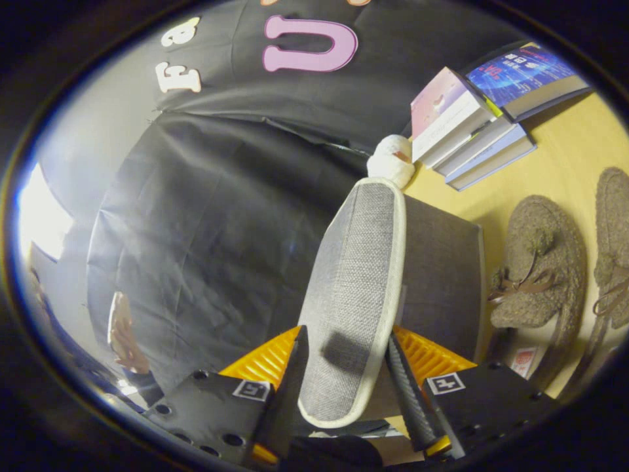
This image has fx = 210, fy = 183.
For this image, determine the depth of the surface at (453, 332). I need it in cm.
That's 14.5 centimeters.
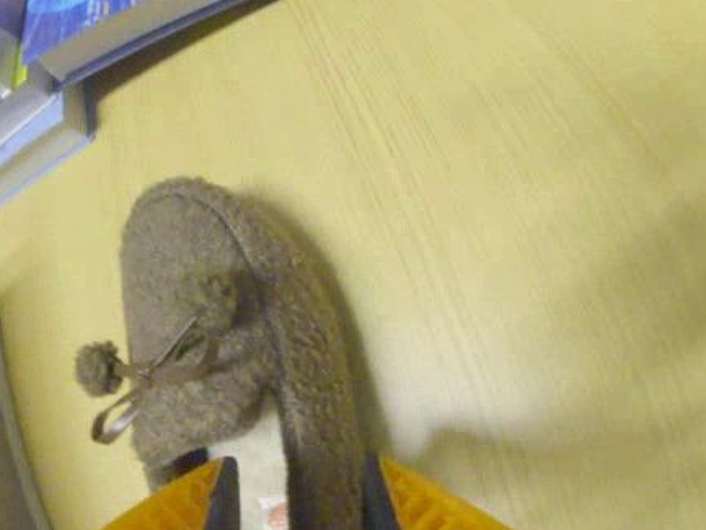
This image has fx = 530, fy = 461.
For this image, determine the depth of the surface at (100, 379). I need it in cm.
That's 16.9 centimeters.
